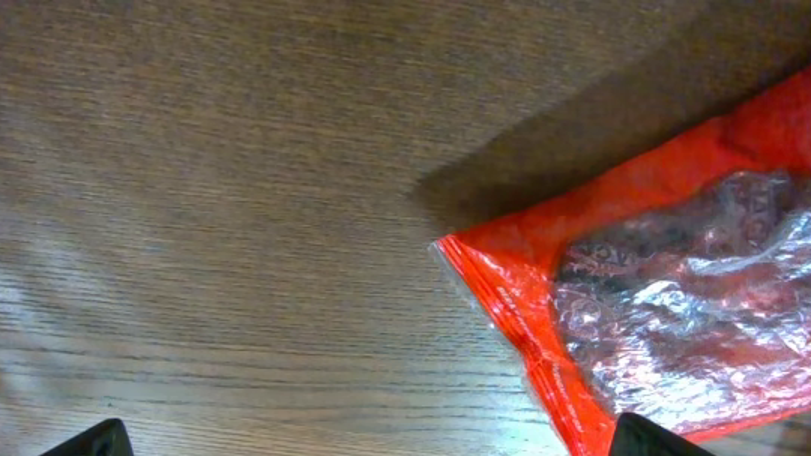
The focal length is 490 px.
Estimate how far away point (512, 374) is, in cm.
18.7
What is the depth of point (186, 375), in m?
0.188
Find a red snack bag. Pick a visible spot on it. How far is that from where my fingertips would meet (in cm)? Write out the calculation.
Where the fingertips would meet: pixel (370, 443), depth ≈ 9.5 cm
Red snack bag: pixel (663, 285), depth ≈ 13.8 cm
Forward = object depth − fingertip depth = 13.8 − 9.5 = 4.3 cm
Right of the fingertips ≈ 8.3 cm
Down from the fingertips ≈ -2.9 cm
Total distance = √(forward² + right² + down²) = √(4.3² + 8.3² + (-2.9)²) = 9.8 cm
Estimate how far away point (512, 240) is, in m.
0.148
